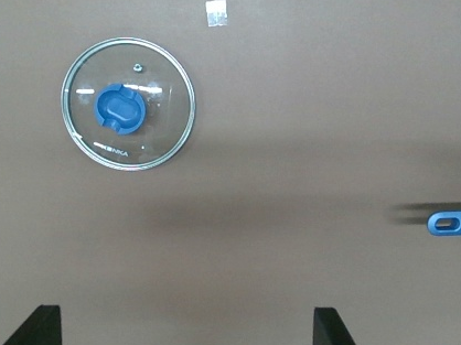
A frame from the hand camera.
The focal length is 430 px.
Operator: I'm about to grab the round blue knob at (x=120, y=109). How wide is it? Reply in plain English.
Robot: Edge to edge, the round blue knob at (x=120, y=109) spans 6 cm.
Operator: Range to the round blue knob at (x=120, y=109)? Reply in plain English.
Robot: The depth of the round blue knob at (x=120, y=109) is 50 cm.
